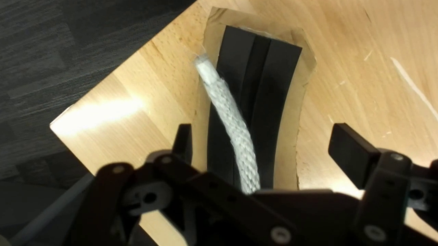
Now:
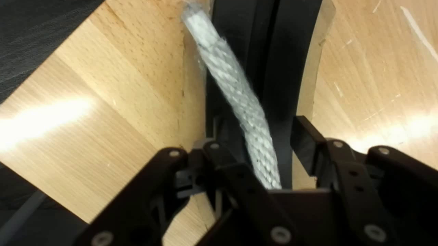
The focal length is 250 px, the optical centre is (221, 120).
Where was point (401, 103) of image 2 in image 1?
[392, 140]
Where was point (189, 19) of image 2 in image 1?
[198, 65]
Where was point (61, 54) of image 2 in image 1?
[117, 74]
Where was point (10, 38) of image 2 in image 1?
[83, 44]
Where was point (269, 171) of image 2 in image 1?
[251, 179]
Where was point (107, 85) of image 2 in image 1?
[145, 99]
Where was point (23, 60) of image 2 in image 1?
[90, 63]
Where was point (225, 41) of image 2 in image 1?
[223, 80]
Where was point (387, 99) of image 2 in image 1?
[378, 135]
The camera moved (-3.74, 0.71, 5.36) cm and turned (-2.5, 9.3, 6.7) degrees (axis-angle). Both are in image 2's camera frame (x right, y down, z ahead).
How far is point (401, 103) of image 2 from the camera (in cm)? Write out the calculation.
Same point in image 1: (392, 140)
Lens distortion: small
With the camera's turn undone = (392, 140) rotated by (2.5, -9.3, -6.7) degrees = (338, 112)
Parallax in x = 338 - 401 = -63 px
Pixels from centre = 338 - 221 = 117 px
Depth = (focal length * move right - pixels from centre * move ahead) / parallax = (250 * (-3.74) - 117 * 5.36) / (-63) = (-935 - 627.12) / (-63) = -1562.12 / (-63) = 24.8 cm
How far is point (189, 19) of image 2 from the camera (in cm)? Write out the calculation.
Same point in image 1: (198, 65)
Lens distortion: small
With the camera's turn undone = (198, 65) rotated by (2.5, -9.3, -6.7) degrees = (148, 57)
Parallax in x = 148 - 189 = -41 px
Pixels from centre = 148 - 221 = -73 px
Depth = (focal length * move right - pixels from centre * move ahead) / parallax = (250 * (-3.74) - (-73) * 5.36) / (-41) = (-935 - (-391.28)) / (-41) = -543.72 / (-41) = 13.3 cm
